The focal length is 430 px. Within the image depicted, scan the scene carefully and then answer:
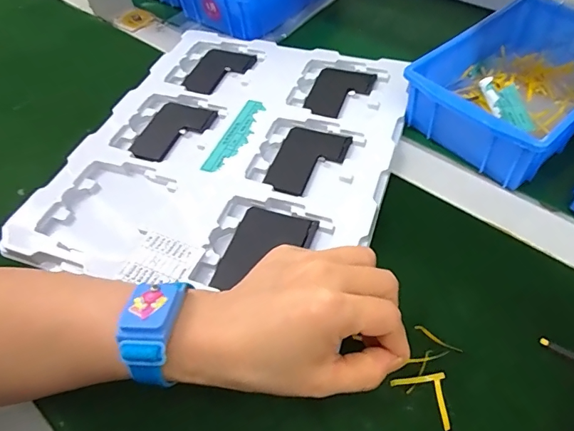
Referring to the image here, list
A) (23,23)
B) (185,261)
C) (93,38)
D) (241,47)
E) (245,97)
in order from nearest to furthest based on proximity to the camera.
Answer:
1. (185,261)
2. (245,97)
3. (241,47)
4. (93,38)
5. (23,23)

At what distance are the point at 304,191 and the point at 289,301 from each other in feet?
0.51

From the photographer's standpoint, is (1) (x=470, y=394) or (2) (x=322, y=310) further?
(1) (x=470, y=394)

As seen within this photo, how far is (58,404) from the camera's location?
0.938ft

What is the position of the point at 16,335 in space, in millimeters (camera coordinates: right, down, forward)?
(-155, 68, 263)

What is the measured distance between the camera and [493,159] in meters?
0.35

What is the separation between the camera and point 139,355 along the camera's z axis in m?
0.23

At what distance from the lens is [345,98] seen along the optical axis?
1.421 ft

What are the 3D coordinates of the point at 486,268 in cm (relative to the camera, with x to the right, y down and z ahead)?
(14.8, 3.9, 31.8)

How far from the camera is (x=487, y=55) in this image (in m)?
0.44

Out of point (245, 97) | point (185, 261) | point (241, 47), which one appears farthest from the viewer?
point (241, 47)

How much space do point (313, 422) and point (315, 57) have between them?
0.36m

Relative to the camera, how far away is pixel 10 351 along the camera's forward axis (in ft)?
0.86

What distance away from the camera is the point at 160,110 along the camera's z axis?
449 millimetres

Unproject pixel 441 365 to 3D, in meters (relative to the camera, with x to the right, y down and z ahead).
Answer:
(0.099, 0.094, 0.278)

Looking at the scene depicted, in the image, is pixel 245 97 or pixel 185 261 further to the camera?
pixel 245 97

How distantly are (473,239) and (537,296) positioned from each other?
59 mm

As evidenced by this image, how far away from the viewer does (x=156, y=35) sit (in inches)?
21.89

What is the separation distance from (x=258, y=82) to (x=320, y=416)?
32.4 cm

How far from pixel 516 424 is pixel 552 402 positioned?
0.03 meters

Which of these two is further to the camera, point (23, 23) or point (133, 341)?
point (23, 23)

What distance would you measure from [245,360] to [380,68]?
0.35m

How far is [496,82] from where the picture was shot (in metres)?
0.40
